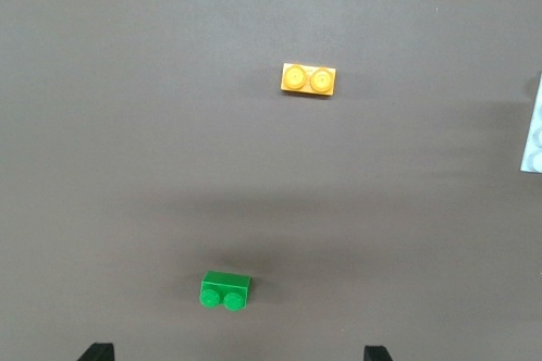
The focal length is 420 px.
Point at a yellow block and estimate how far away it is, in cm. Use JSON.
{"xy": [299, 78], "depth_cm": 50.5}
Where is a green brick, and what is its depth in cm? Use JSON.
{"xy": [224, 288], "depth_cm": 56.1}
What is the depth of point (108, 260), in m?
0.608
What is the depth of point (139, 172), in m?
0.576
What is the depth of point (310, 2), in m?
0.516
